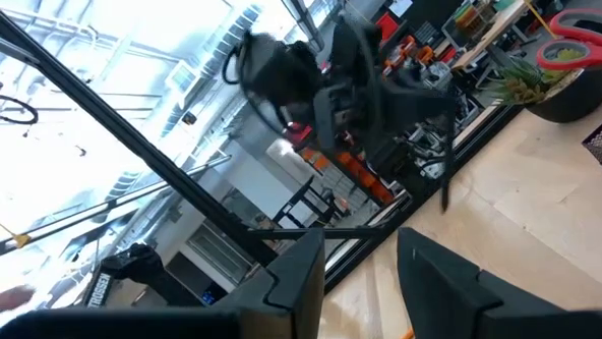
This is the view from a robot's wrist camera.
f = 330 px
> Measure the gap from the fingertips to the red-handled scissors at pixel (x=597, y=36). No need to be exact. Tell me briefly.
38 cm in a straight line.
